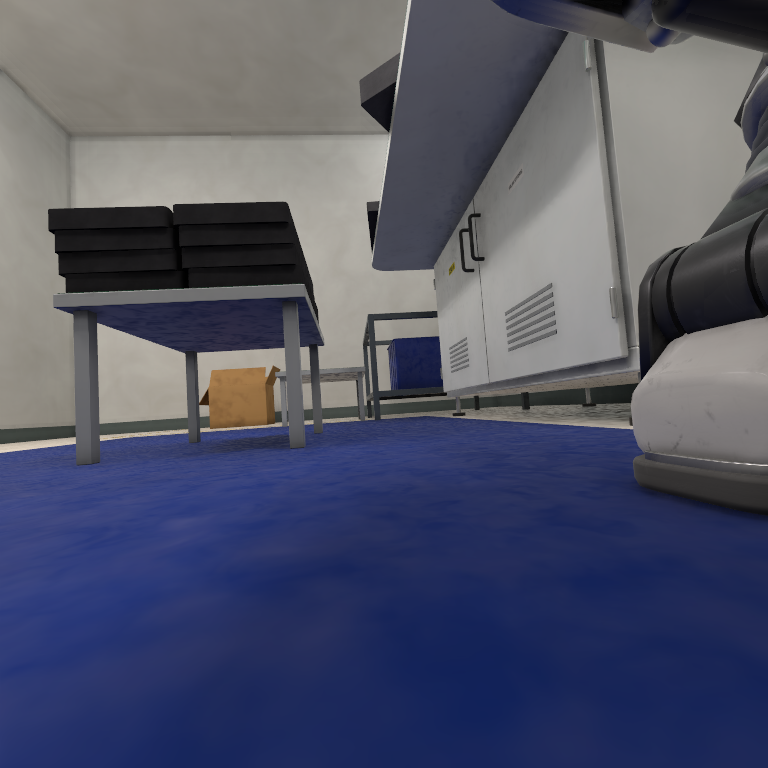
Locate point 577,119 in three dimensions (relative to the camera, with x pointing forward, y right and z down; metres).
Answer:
(0.706, 0.351, -0.480)

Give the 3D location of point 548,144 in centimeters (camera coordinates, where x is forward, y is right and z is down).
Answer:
(80.6, 34.1, -49.6)

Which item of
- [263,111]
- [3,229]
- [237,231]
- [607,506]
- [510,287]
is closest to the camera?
[607,506]

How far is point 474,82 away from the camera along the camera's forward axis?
845mm

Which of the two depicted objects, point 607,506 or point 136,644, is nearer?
point 136,644

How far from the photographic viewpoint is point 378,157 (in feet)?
12.292

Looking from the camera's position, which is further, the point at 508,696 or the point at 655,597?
the point at 655,597

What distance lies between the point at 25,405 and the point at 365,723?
12.521 ft

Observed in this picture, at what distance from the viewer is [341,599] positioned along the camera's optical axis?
0.390ft

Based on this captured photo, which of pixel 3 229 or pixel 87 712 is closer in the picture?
pixel 87 712

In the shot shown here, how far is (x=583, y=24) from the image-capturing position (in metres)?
0.275

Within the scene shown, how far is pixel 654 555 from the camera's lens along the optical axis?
13.5 cm

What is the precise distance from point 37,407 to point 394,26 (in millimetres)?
3805

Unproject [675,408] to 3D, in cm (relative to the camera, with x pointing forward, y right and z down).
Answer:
(20.8, 15.6, 1.3)

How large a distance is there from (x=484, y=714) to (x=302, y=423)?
612 mm

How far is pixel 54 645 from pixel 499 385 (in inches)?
46.53

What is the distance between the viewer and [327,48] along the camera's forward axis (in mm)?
2836

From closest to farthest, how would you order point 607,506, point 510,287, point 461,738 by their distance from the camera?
point 461,738 < point 607,506 < point 510,287

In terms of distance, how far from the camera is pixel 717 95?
0.665 meters

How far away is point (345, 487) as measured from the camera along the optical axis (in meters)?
0.293

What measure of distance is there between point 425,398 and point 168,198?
297.8 cm

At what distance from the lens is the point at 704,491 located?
0.186 m

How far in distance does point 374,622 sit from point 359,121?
4268 millimetres
